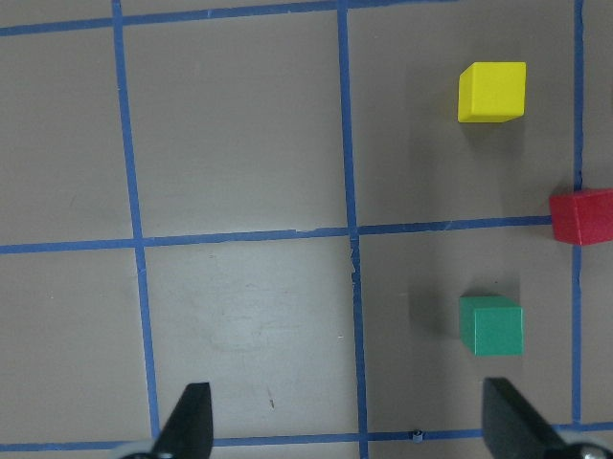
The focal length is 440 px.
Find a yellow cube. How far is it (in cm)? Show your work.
Pixel: (492, 86)
Opposite edges: (459, 92), (524, 92)
Span in the image = 524 - 459 = 65 px
Real span ≈ 6.1 cm
Depth = focal length * real span / span in the image = 440 * 6.1 / 65 = 41.3 cm
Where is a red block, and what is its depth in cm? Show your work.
Pixel: (581, 214)
Opposite edges: (580, 192), (585, 244)
Span in the image = sqrt((585 - 580)^2 + (244 - 192)^2) = 52 px
Real span ≈ 5.1 cm
Depth = focal length * real span / span in the image = 440 * 5.1 / 52 = 43.2 cm
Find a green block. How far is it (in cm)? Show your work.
Pixel: (490, 319)
Opposite edges: (461, 326), (523, 326)
Span in the image = 523 - 461 = 62 px
Real span ≈ 6.1 cm
Depth = focal length * real span / span in the image = 440 * 6.1 / 62 = 43.3 cm
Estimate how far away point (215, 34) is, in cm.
47.0
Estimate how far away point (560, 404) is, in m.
0.497
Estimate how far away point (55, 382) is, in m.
0.515
